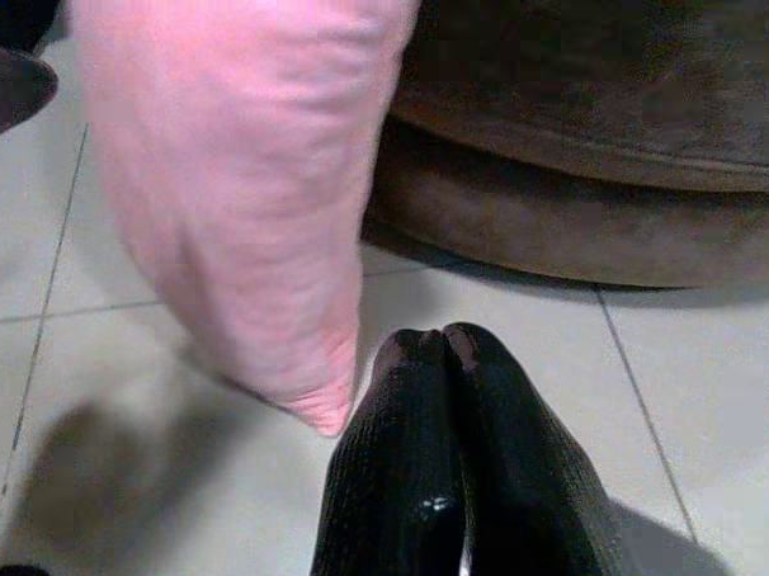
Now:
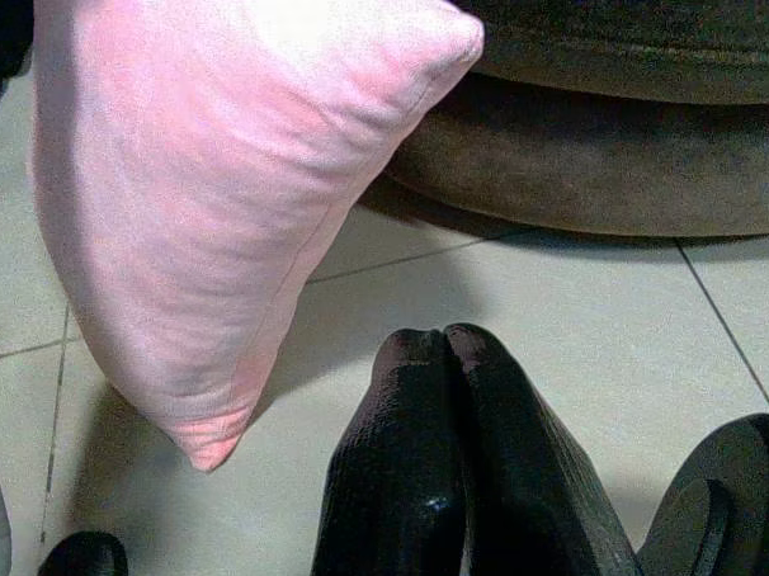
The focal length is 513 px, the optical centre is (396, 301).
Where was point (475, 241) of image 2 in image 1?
[422, 267]
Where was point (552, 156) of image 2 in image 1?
[485, 204]
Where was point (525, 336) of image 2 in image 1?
hidden
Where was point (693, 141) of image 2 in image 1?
[595, 206]
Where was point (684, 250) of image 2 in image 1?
[602, 293]
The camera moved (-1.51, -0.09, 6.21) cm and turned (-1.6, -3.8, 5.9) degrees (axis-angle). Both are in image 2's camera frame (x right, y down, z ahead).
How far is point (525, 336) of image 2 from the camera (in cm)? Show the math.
Same point in image 1: hidden, so can't triangulate
Estimated depth ≈ 48.2 cm
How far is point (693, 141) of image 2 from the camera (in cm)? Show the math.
Same point in image 1: (595, 206)
Lens distortion: small
Without the rotation = (595, 206) rotated by (1.6, 3.8, -5.9) degrees = (624, 166)
Disparity in x = 624 - 693 = -69 px
Pixels from centre = 624 - 396 = 228 px
Depth = (focal length · move right - pixels from centre · move ahead) / disparity = (513 · (-1.51) - 228 · 6.21) / (-69) = (-774.63 - 1415.88) / (-69) = -2190.51 / (-69) = 31.7 cm
